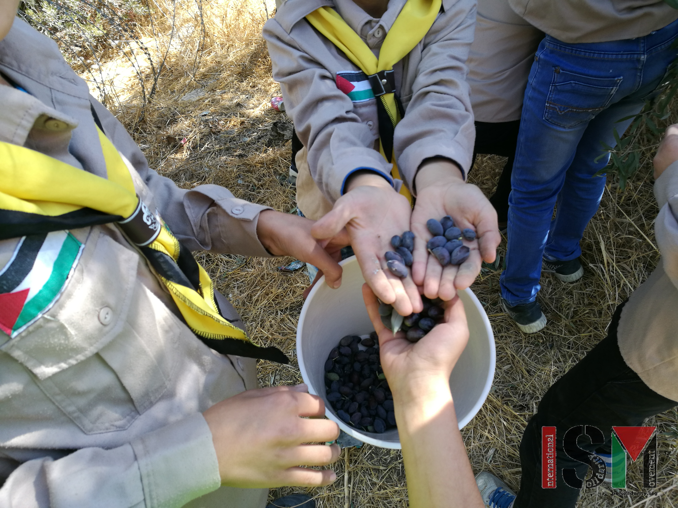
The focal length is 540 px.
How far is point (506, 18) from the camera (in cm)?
115.5
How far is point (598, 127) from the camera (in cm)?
123.8
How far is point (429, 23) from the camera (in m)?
0.937
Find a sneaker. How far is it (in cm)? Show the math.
Location: (526, 316)
Edges: (502, 303), (545, 325)
Size in pixels = √((545 − 502)² + (325 − 303)²) = 48 px
Physical size ≈ 13.0 cm
Depth = focal length × physical size ÷ size in pixels = 540 × 13.0 ÷ 48 = 146.2 cm
